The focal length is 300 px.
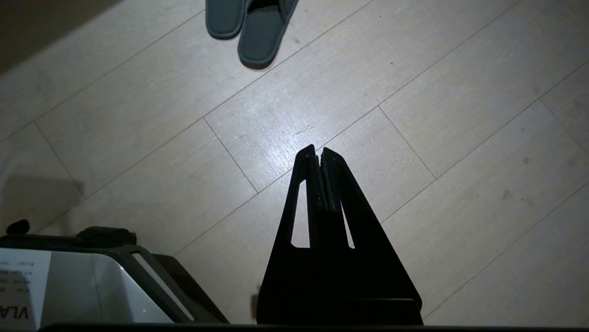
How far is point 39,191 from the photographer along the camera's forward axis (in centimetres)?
59.1

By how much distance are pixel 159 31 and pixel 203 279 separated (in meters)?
0.53

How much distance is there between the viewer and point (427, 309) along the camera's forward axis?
59.1cm

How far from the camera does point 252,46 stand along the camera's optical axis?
63.2cm

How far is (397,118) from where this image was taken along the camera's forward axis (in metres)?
0.64

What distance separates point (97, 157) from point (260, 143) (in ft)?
1.10

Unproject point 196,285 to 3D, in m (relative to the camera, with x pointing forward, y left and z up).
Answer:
(0.580, 0.197, -0.232)

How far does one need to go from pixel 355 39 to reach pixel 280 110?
0.757 ft

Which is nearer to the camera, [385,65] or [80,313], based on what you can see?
[80,313]

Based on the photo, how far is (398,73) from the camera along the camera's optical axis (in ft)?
2.12

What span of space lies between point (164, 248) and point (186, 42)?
1.424 ft

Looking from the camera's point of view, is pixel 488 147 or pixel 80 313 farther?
pixel 488 147

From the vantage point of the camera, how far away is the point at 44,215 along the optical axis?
58.6 cm

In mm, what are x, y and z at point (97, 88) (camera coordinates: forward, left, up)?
(619, 419, 164)

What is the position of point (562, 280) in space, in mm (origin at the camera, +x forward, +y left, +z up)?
(602, -541, -232)

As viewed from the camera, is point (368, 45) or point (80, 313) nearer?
point (80, 313)

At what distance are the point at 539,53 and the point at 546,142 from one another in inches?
7.97

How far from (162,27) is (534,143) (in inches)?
33.14

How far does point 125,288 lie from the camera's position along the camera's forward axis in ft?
1.12

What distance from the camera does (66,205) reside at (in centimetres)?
59.0

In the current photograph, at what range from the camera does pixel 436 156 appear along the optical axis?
628 mm
